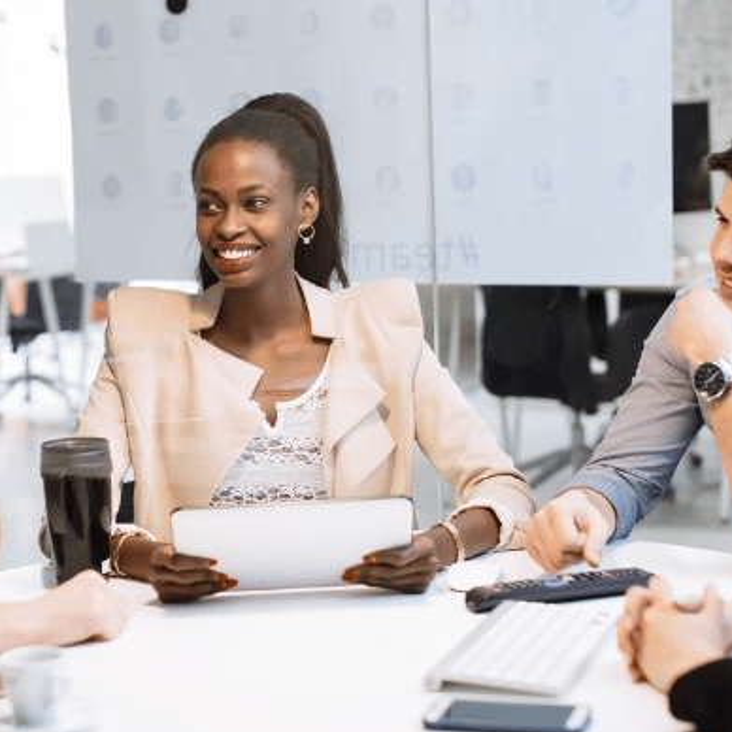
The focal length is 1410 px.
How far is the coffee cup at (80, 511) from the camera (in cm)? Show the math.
Endpoints: (64, 437), (66, 582)
Actual size ~ 18.4 cm
Apparent size = sqrt((66 - 64)**2 + (582 - 437)**2) = 145 px
Distance = focal length * actual size / apparent size = 1410 * 18.4 / 145 = 178.9 cm
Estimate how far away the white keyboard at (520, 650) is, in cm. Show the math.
Endpoints: (425, 685), (616, 614)
Actual size ~ 20.8 cm
Apparent size = sqrt((616 - 425)**2 + (685 - 614)**2) = 204 px
Distance = focal length * actual size / apparent size = 1410 * 20.8 / 204 = 143.8 cm
